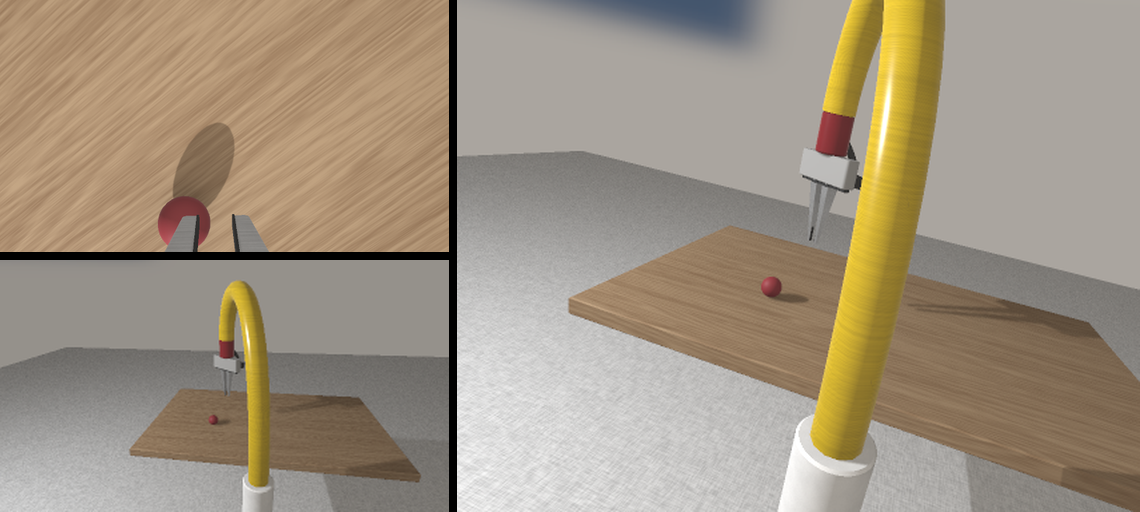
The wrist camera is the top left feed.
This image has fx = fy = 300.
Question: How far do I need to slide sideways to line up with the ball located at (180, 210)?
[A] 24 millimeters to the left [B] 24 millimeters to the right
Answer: A

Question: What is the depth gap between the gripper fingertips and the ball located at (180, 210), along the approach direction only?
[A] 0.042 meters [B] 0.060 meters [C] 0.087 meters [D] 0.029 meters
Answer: C

